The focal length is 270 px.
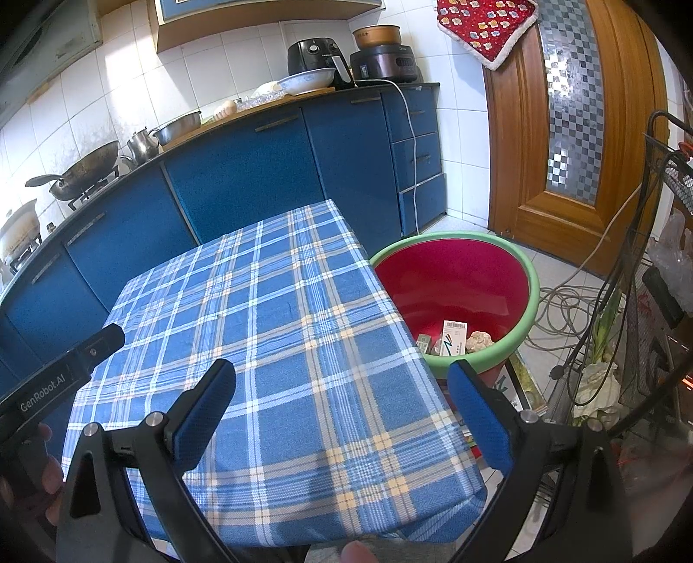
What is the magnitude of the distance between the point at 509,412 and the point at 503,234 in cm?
139.1

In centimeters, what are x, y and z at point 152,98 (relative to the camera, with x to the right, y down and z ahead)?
(-83.4, -81.9, 71.1)

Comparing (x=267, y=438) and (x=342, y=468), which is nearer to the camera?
(x=342, y=468)

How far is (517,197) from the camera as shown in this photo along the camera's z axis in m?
1.001

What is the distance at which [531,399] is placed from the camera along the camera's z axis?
1.248ft

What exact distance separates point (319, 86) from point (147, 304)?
84.6cm

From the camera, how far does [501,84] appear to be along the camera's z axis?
2.326 feet

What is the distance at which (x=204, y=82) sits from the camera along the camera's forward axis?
32.42 inches

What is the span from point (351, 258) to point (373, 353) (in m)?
0.160

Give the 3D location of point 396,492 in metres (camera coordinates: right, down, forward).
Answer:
(0.037, 0.144, 0.143)

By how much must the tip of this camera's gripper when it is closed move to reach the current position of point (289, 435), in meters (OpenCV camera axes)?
(-0.047, 0.088, 0.065)

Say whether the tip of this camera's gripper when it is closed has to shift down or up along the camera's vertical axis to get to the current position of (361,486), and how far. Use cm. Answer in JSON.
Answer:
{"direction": "down", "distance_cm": 10.7}

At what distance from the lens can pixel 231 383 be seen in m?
0.102

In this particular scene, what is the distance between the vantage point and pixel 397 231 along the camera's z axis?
4.202 ft

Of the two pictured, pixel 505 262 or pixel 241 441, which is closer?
pixel 241 441

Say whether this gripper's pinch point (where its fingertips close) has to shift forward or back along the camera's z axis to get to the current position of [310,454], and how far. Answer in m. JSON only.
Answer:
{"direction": "forward", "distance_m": 0.050}

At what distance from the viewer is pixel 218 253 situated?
487mm

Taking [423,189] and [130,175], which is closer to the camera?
[130,175]

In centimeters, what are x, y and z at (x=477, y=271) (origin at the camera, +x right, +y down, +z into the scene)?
(22.7, -2.5, 41.1)

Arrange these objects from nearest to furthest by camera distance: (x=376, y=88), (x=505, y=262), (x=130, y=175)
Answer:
(x=505, y=262)
(x=130, y=175)
(x=376, y=88)

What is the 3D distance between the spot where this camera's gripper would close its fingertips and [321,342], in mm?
139

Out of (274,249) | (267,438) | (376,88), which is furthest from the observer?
(376,88)

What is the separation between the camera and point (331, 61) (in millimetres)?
794

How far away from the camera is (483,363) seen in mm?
242

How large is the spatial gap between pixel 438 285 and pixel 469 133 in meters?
1.059

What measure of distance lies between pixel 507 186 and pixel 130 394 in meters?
1.438

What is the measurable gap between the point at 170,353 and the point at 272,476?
234mm
